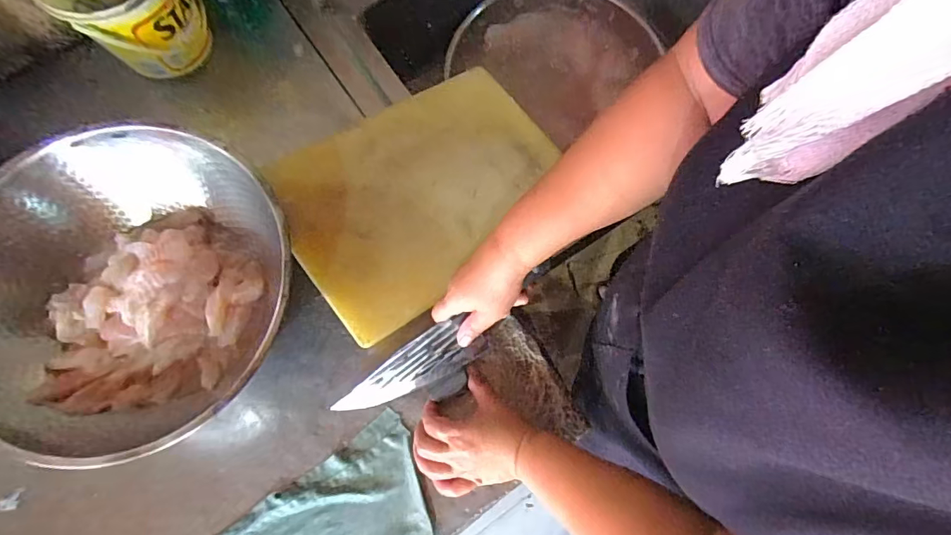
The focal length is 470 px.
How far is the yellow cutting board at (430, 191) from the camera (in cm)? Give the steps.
Edge pixels: (303, 270), (527, 114)
True size ≈ 34.2 cm
Size in the image = √((527 - 303)² + (270 - 114)²) = 273 px
Depth = focal length × true size / size in the image = 470 × 34.2 / 273 = 58.9 cm
